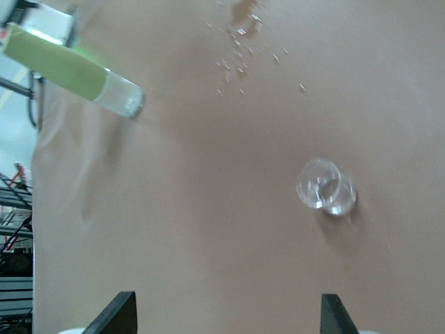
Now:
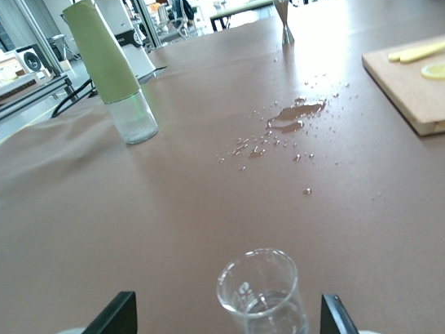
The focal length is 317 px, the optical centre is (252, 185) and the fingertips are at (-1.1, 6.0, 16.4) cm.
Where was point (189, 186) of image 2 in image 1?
[214, 128]
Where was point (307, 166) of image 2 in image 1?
[289, 64]
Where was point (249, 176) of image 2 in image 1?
[251, 97]
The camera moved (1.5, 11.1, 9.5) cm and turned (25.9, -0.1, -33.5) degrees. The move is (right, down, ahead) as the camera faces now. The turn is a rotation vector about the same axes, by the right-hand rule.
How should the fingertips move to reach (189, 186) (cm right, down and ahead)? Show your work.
Same point in image 1: (214, 128)
Lens distortion: small
Without the rotation = (214, 128) rotated by (-25.9, 0.1, 33.5) degrees = (211, 254)
Parallax in y = 254 - 186 = 68 px
Pixels from centre = 254 - 185 = 69 px
Depth = (focal length · move down - pixels from centre · move ahead) / parallax = (317 · 11.1 - 69 · 9.5) / 68 = (3518.7 - 655.5) / 68 = 2863.2 / 68 = 42.1 cm
Right of the camera = (x - centre x) · depth / focal length = (189 - 252) · 42.1 / 317 = -8.4 cm
Down from the camera = (y - centre y) · depth / focal length = (186 - 185) · 42.1 / 317 = 0.1 cm
Offset = (right, down, depth) - fingertips = (-8.4, 0.1, 42.1) - (-1.1, 6.0, 16.4) = (-7.3, -5.9, 25.7) cm
Between the fingers? no
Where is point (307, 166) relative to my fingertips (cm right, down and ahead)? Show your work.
Same point in image 1: (289, 64)
Lens distortion: small
Without the rotation = (289, 64) rotated by (-25.9, 0.1, 33.5) degrees = (306, 243)
Parallax in y = 243 - 166 = 77 px
Pixels from centre = 243 - 185 = 58 px
Depth = (focal length · move down - pixels from centre · move ahead) / parallax = (317 · 11.1 - 58 · 9.5) / 77 = (3518.7 - 551) / 77 = 2967.7 / 77 = 38.5 cm
Right of the camera = (x - centre x) · depth / focal length = (307 - 252) · 38.5 / 317 = 6.7 cm
Down from the camera = (y - centre y) · depth / focal length = (166 - 185) · 38.5 / 317 = -2.3 cm
Offset = (right, down, depth) - fingertips = (6.7, -2.3, 38.5) - (-1.1, 6.0, 16.4) = (7.8, -8.3, 22.1) cm
Between the fingers? no
